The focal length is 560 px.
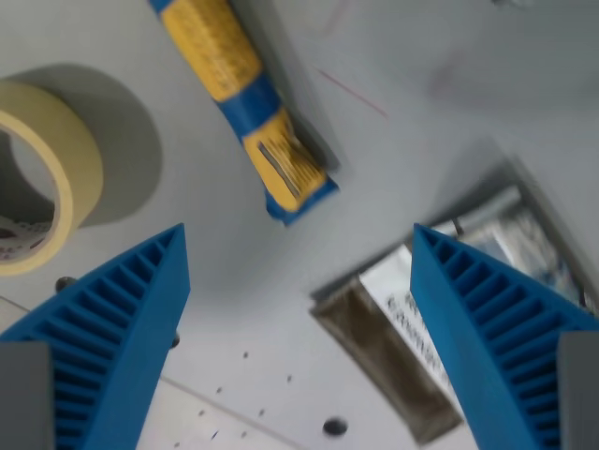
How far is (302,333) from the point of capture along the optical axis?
1.251ft

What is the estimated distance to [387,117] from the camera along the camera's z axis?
0.321 m

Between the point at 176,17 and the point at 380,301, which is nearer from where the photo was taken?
the point at 176,17

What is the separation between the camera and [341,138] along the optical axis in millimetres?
326

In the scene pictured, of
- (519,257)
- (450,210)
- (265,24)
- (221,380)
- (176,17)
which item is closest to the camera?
(176,17)

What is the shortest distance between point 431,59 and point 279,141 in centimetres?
9.5

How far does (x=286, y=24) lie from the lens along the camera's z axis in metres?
0.300

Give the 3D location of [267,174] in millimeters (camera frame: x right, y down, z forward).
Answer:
(-19, -30, 303)

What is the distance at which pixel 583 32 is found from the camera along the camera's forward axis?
30.1 centimetres

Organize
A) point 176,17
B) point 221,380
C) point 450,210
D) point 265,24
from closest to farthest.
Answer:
point 176,17 → point 265,24 → point 450,210 → point 221,380

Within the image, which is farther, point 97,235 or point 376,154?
point 97,235

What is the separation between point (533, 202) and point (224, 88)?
195 mm

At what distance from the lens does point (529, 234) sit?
31.7 cm

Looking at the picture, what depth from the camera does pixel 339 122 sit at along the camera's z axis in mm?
322

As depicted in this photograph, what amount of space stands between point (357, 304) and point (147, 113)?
172 mm

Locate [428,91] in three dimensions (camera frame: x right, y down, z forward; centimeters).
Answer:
(7.0, -7.7, 31.5)

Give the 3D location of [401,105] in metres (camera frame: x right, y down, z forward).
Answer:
(0.055, -0.070, 0.318)

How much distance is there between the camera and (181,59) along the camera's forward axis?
0.307 metres

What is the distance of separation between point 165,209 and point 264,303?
0.088 m

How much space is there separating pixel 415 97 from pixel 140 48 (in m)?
0.151

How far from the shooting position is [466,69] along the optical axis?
1.017 ft

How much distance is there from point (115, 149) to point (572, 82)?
25.8cm
